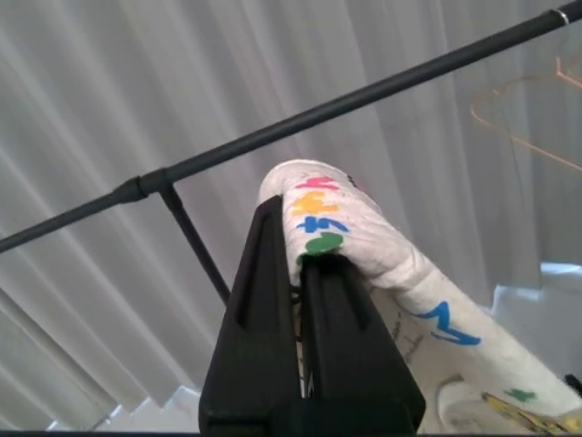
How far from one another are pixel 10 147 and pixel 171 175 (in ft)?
2.857

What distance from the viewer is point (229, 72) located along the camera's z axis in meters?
1.085

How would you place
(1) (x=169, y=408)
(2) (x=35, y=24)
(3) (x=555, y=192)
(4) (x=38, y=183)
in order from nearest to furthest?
(2) (x=35, y=24) < (4) (x=38, y=183) < (3) (x=555, y=192) < (1) (x=169, y=408)

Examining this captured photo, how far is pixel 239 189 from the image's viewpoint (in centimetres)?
126.4

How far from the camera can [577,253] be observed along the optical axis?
1.525 metres

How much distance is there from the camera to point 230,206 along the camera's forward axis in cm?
129.2

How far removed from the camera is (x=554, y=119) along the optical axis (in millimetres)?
1242

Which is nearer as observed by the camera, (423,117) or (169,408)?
(423,117)

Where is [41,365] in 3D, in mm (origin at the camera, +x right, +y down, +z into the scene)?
(-1019, 605, 1513)

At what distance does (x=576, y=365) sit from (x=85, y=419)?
1860 mm

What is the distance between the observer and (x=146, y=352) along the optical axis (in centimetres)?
156.0

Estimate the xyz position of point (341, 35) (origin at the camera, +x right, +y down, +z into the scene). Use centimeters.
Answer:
(13.3, -48.8, 107.3)

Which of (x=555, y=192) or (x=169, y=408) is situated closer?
(x=555, y=192)

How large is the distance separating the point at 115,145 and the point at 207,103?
0.308 m

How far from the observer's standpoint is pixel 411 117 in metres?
1.207

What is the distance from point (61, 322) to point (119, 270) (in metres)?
0.327

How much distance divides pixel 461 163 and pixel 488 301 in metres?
0.583

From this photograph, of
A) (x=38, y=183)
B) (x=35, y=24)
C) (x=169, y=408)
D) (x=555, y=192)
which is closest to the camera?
(x=35, y=24)

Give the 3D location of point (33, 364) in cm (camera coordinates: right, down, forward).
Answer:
(-104.1, 59.3, 149.2)

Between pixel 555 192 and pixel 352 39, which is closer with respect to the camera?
pixel 352 39

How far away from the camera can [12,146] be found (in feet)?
3.572

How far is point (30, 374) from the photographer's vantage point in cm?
150.4

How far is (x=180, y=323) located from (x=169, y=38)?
1.050 meters
